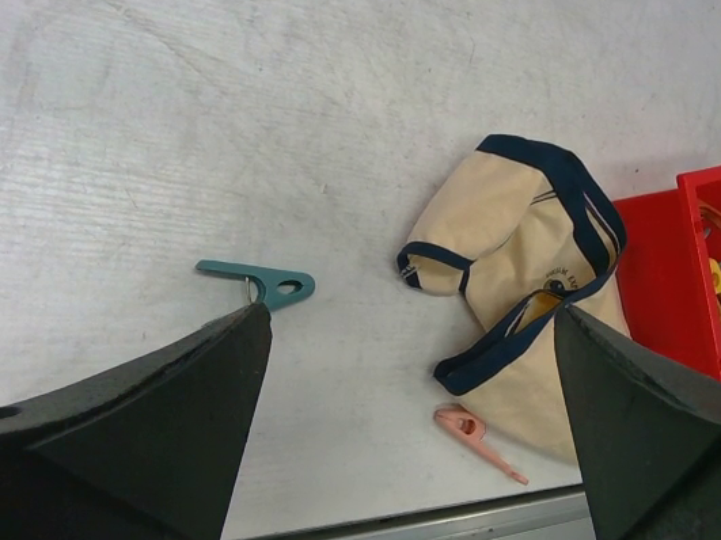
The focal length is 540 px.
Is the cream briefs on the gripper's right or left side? Right.
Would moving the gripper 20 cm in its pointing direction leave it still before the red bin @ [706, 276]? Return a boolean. False
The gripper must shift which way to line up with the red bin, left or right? Right.
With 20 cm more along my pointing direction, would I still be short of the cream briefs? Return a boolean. False
